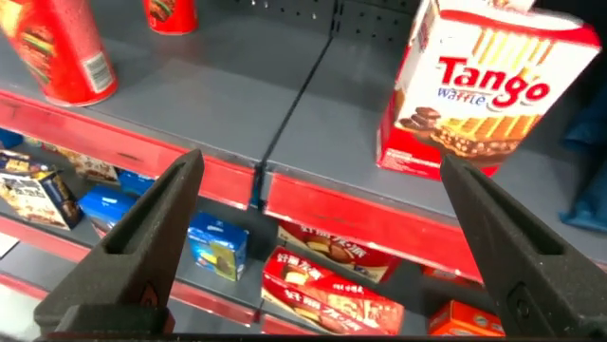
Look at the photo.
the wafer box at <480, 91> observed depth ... 23 centimetres.
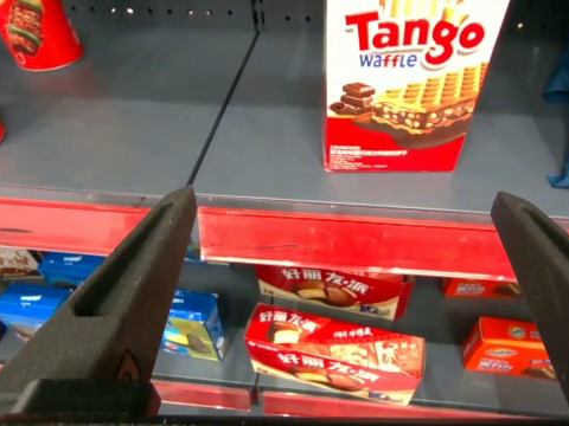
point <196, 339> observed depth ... 59 centimetres.
